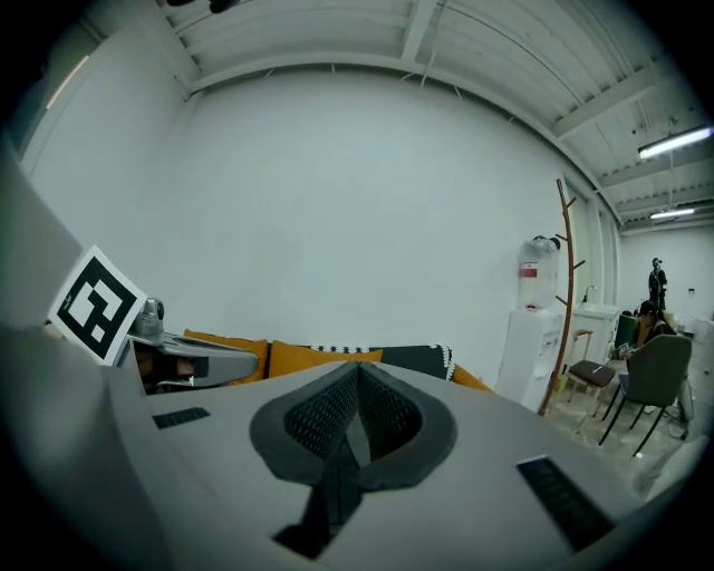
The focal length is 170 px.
Pixel 403,172 and the pale wall at 336,202 sit about 18in from each other.
The pale wall at 336,202 has a depth from the camera of 35in.
Measured from the camera, pixel 425,197 is 37in away.
Measured from the camera, pixel 271,191 is 34in away.
